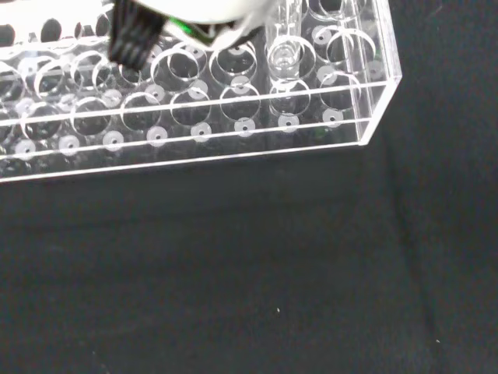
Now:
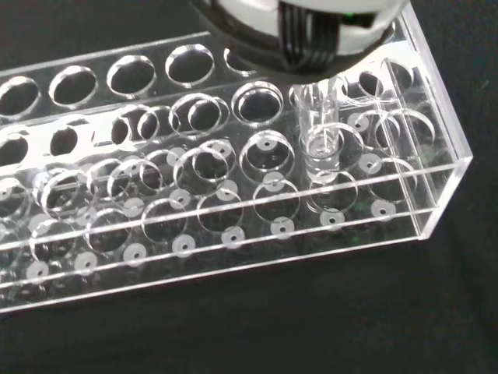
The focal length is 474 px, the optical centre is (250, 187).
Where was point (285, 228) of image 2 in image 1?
[247, 127]
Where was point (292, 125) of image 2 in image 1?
[260, 34]
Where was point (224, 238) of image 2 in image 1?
[193, 132]
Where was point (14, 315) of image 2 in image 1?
[4, 186]
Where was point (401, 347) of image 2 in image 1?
[332, 229]
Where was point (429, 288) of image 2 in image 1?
[361, 185]
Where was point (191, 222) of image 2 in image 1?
[164, 115]
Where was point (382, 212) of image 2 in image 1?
[332, 119]
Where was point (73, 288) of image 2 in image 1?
[57, 166]
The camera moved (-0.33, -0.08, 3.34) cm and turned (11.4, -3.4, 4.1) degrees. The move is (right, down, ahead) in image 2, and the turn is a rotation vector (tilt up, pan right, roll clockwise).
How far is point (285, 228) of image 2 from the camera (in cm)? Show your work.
Match in image 1: (247, 127)
Lens distortion: small
Corrected for the turn = (247, 127) rotated by (-11.4, 3.4, -4.1) degrees = (274, 221)
Parallax in x = 274 − 285 = -11 px
Pixels from centre = 274 − 250 = 24 px
Depth = (focal length × move right − pixels from centre × move ahead) / parallax = (474 × (-0.33) − 24 × 3.34) / (-11) = (-156.42 − 80.16) / (-11) = -236.58 / (-11) = 21.5 cm
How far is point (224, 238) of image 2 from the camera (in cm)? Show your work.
Match in image 1: (193, 132)
Lens distortion: small
Corrected for the turn = (193, 132) rotated by (-11.4, 3.4, -4.1) degrees = (221, 230)
Parallax in y = 230 − 238 = -8 px, too small to triangulate
Depth ≈ 22.6 cm
